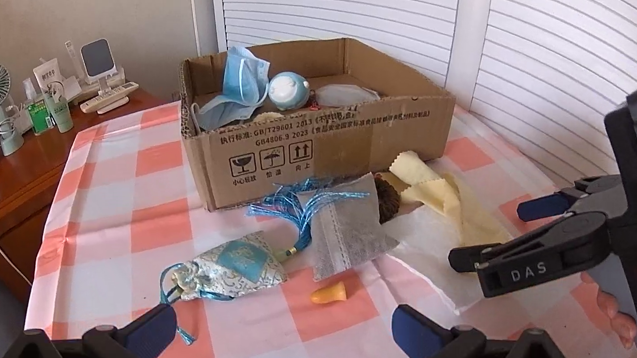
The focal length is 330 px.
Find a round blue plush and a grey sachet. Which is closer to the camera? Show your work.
Round blue plush: pixel (288, 91), depth ≈ 34.3 cm
Grey sachet: pixel (345, 236), depth ≈ 23.0 cm
Comparison: 23.0 < 34.3
Closer to the camera: grey sachet
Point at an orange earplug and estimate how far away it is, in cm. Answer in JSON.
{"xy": [328, 292], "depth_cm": 21.5}
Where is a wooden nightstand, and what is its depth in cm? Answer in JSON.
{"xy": [19, 178], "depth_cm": 44.9}
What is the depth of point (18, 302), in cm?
50.1
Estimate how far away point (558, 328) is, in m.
0.18
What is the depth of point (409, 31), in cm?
48.6
